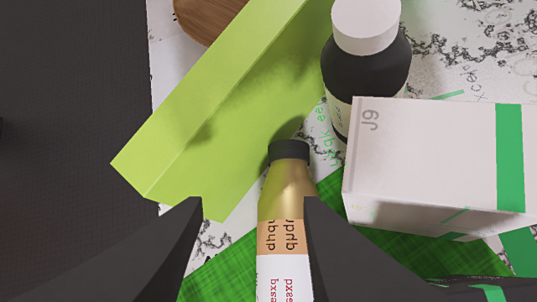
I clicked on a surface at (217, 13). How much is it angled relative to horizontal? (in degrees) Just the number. 0
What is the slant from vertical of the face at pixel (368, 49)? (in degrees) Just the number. 0
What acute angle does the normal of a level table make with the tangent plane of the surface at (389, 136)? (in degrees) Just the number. 90
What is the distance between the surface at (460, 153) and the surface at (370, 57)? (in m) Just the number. 0.060
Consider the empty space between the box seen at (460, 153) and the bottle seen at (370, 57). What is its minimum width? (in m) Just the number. 0.012
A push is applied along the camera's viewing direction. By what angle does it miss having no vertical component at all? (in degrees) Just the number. 66
